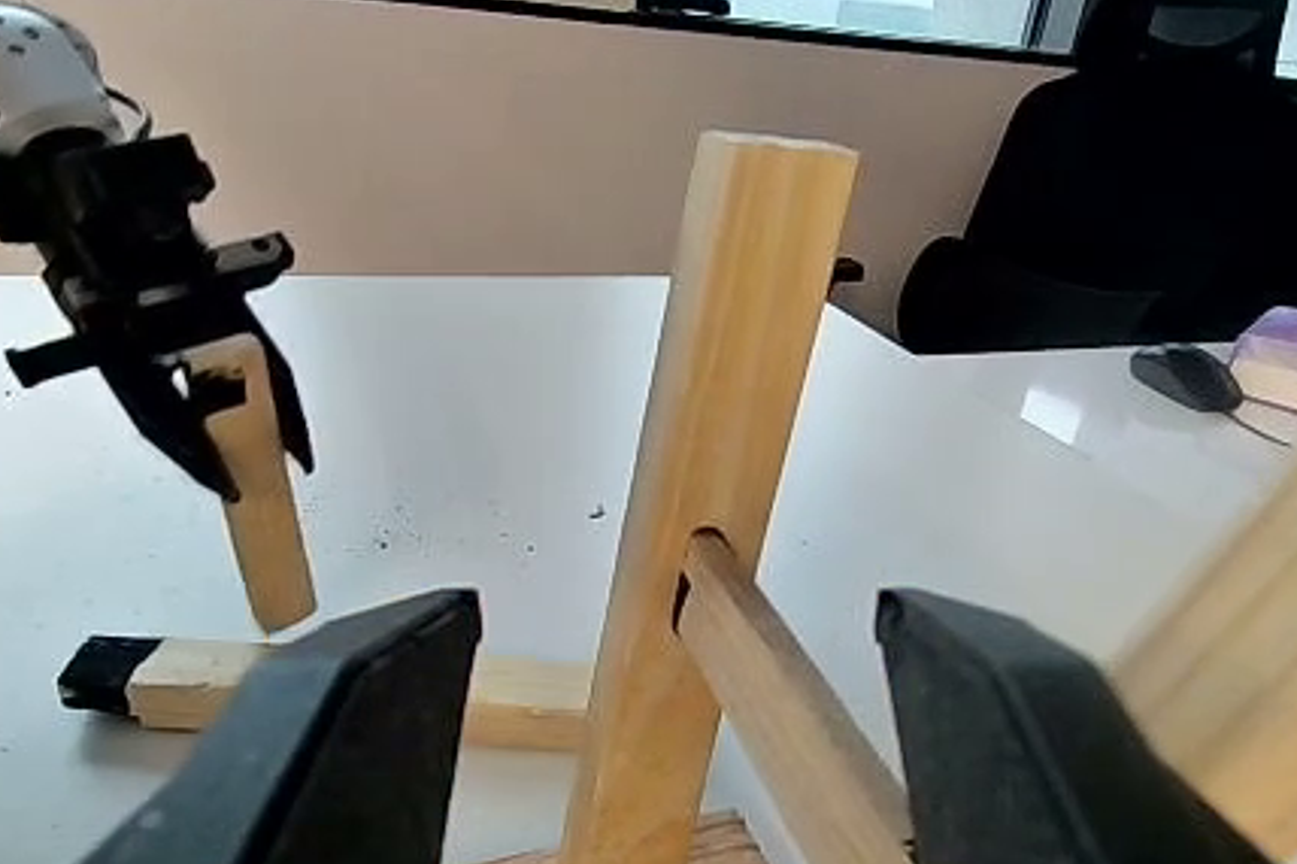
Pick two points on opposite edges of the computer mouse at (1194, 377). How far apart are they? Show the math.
Real span ~ 9.6 cm
Opposite edges: (1136, 348), (1239, 400)
Apparent span = sqrt((1239 - 1136)**2 + (400 - 348)**2) = 115 px
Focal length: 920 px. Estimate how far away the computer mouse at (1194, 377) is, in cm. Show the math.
Distance = focal length * real span / apparent span = 920 * 9.6 / 115 = 76.8 cm
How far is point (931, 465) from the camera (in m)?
0.623
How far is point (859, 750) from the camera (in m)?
0.180
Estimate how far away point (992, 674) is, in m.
0.080
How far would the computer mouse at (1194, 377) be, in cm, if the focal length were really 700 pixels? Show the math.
Distance = focal length * real span / apparent span = 700 * 9.6 / 115 = 58.4 cm
